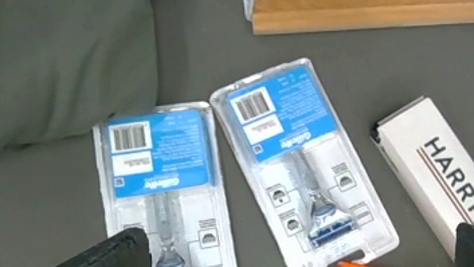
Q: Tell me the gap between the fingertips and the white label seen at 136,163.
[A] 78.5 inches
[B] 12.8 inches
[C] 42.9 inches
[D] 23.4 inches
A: B
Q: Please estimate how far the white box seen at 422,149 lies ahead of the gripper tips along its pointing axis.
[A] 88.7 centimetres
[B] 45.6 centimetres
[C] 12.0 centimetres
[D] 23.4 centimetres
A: D
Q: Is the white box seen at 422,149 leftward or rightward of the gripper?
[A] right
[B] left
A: A
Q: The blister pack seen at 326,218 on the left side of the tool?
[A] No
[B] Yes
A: A
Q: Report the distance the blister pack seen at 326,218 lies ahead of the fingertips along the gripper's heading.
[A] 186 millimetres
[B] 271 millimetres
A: A
